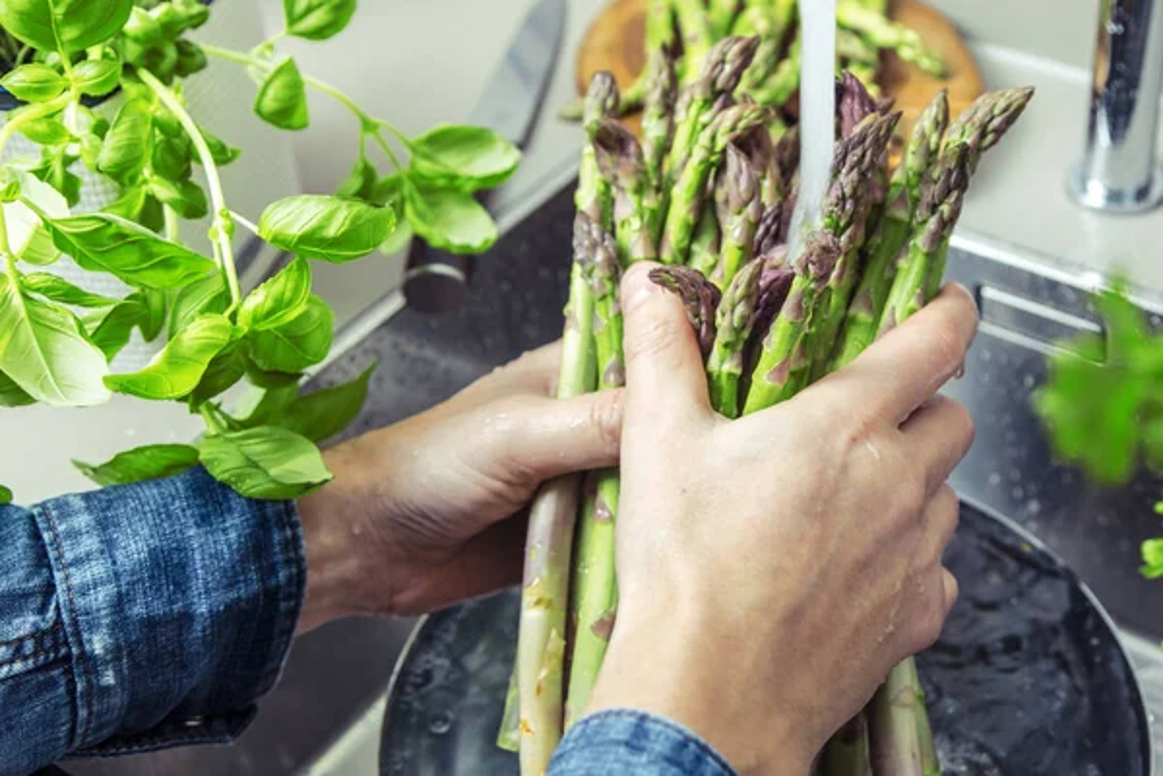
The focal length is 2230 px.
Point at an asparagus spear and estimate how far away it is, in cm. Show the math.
Location: (609, 482)
Endpoints: (578, 718), (605, 233)
Apparent size = sqrt((605 - 578)^2 + (718 - 233)^2) = 486 px
True size: about 18.4 cm
Distance from the camera = focal length * true size / apparent size = 2230 * 18.4 / 486 = 84.4 cm
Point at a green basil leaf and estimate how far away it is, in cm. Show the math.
Location: (126, 251)
Endpoints: (45, 226), (208, 274)
Apparent size = sqrt((208 - 45)^2 + (274 - 226)^2) = 170 px
True size: about 5.4 cm
Distance from the camera = focal length * true size / apparent size = 2230 * 5.4 / 170 = 70.8 cm
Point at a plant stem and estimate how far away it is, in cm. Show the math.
Location: (212, 181)
Endpoints: (146, 70), (241, 299)
Apparent size = sqrt((241 - 146)^2 + (299 - 70)^2) = 248 px
True size: about 8.3 cm
Distance from the camera = focal length * true size / apparent size = 2230 * 8.3 / 248 = 74.6 cm
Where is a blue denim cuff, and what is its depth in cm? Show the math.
Location: (171, 608)
Endpoints: (136, 751), (202, 470)
Apparent size = sqrt((202 - 136)^2 + (751 - 470)^2) = 289 px
True size: about 10.6 cm
Distance from the camera = focal length * true size / apparent size = 2230 * 10.6 / 289 = 81.8 cm
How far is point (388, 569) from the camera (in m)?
0.906
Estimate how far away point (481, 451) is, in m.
0.853
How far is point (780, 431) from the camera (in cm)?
75.9
